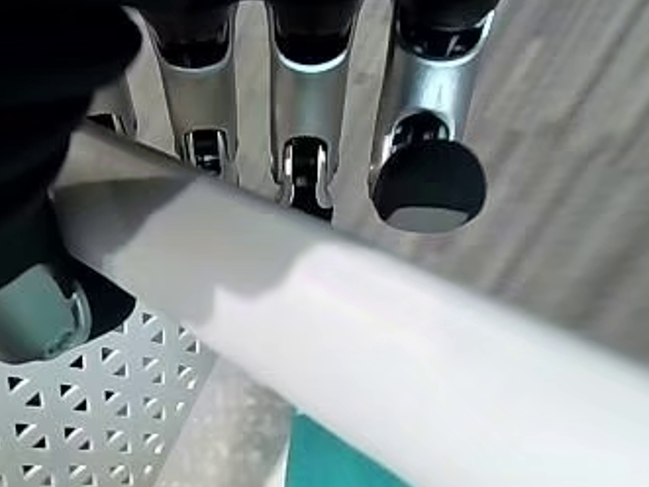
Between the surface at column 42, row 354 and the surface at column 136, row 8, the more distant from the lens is the surface at column 42, row 354.
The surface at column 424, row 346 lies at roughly 6.4 centimeters from the camera.
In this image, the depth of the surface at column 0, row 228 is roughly 6.7 centimeters.
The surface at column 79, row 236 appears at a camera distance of 8.2 centimeters.
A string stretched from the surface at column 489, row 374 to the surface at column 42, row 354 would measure 6.8 centimeters.
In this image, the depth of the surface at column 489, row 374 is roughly 6.1 centimeters.
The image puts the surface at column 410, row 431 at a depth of 6.3 centimeters.
